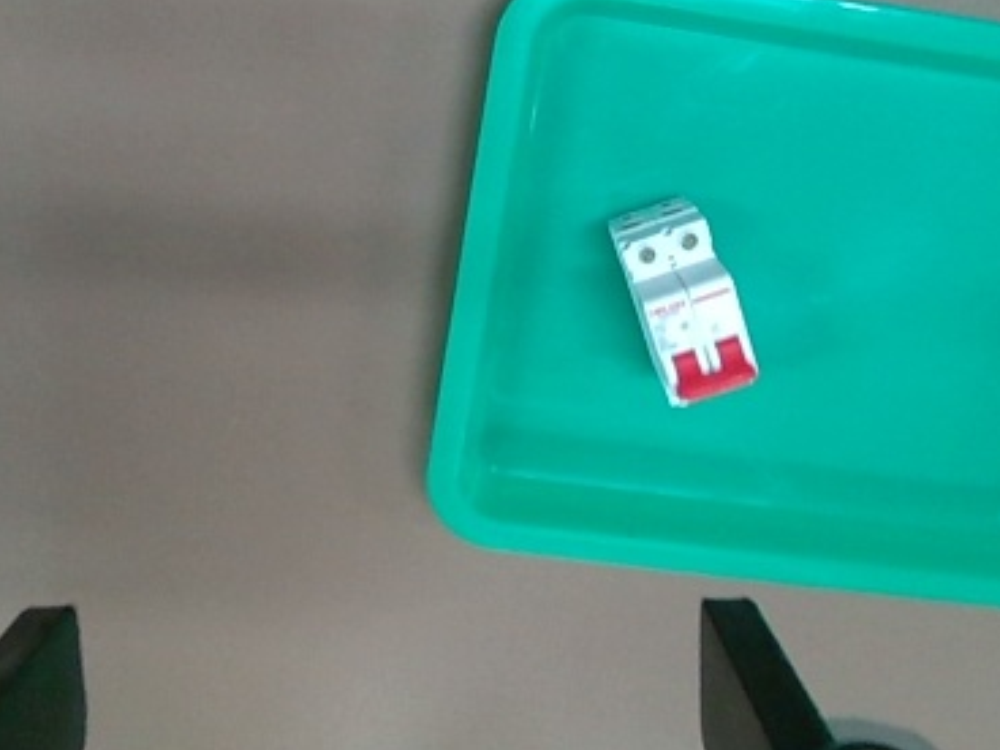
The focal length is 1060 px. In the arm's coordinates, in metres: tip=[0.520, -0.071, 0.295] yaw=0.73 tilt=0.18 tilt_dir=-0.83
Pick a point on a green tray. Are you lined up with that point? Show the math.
Green tray: at (987, 226)
Spot straight below the gripper: (424, 171)
Gap right in the image ≈ 0.246 m
Gap up in the image ≈ -0.030 m
Image right, in the arm's axes = (cos(yaw), sin(yaw)) = (cos(0.73), sin(0.73)) = (0.745, 0.667)
Image up, in the arm's axes = (-sin(yaw), cos(yaw)) = (-0.667, 0.745)
Move = gap right * image right + gap up * image up = 0.246 * (0.745, 0.667) + (-0.030) * (-0.667, 0.745) = (0.203, 0.142) m
Target = tip + move = (0.520, -0.071) + (0.203, 0.142) = (0.723, 0.071) m
Length of the move = sqrt(0.203^2 + 0.142^2) = 0.248 m
Lined up (within 0.02 m)? 0.248 >= 0.02, so no
